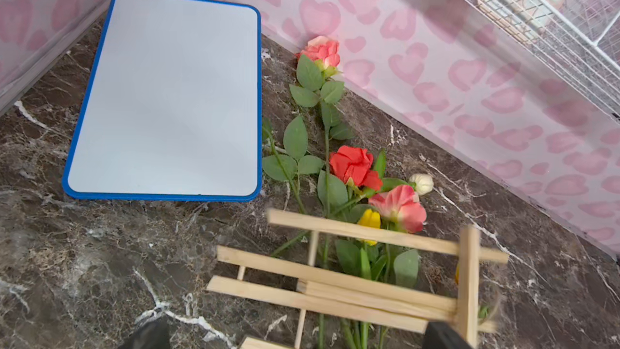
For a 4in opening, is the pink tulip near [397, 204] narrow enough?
Yes.

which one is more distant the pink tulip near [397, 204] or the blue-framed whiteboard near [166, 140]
The pink tulip.

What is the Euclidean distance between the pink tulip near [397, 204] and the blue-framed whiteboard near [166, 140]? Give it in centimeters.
32.8cm.

